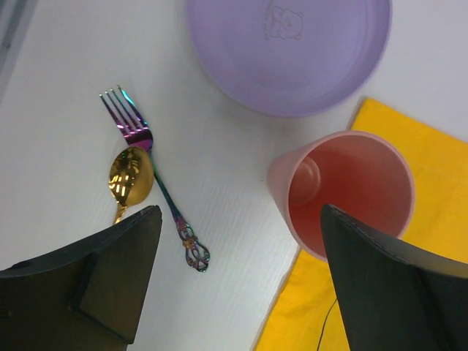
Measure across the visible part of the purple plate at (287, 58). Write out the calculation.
True span ~ 17.7 cm
Edge pixels: (199, 58), (379, 58)
Apparent span = 379 - 199 = 180 px
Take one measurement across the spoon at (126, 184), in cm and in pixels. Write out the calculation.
True span ~ 4.3 cm
Edge pixels: (109, 187), (153, 180)
Apparent span = sqrt((153 - 109)**2 + (187 - 180)**2) = 45 px
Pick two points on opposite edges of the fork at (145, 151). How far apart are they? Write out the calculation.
True span ~ 20.8 cm
Edge pixels: (112, 88), (206, 267)
Apparent span = sqrt((206 - 112)**2 + (267 - 88)**2) = 202 px
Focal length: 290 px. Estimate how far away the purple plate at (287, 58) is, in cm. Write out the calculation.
Distance from the camera = focal length * true span / apparent span = 290 * 17.7 / 180 = 28.5 cm
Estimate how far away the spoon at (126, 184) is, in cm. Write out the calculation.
Distance from the camera = focal length * true span / apparent span = 290 * 4.3 / 45 = 27.7 cm
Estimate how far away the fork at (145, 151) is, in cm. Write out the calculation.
Distance from the camera = focal length * true span / apparent span = 290 * 20.8 / 202 = 29.9 cm
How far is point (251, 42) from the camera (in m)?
0.289
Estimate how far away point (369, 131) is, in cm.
30.6
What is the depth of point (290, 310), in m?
0.315
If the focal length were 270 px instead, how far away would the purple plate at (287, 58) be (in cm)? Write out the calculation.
Distance from the camera = focal length * true span / apparent span = 270 * 17.7 / 180 = 26.6 cm
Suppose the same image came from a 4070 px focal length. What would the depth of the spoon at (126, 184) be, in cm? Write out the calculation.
Distance from the camera = focal length * true span / apparent span = 4070 * 4.3 / 45 = 388.9 cm
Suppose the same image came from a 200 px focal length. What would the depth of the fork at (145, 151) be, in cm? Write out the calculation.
Distance from the camera = focal length * true span / apparent span = 200 * 20.8 / 202 = 20.6 cm
